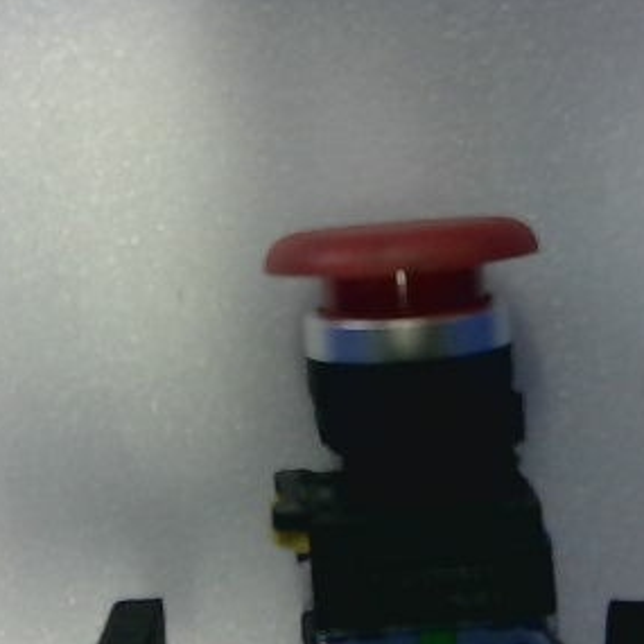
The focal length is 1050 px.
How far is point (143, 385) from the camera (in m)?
0.171
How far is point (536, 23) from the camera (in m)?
0.171
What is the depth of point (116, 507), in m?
0.171
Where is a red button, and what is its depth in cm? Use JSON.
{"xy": [398, 267], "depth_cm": 13.6}
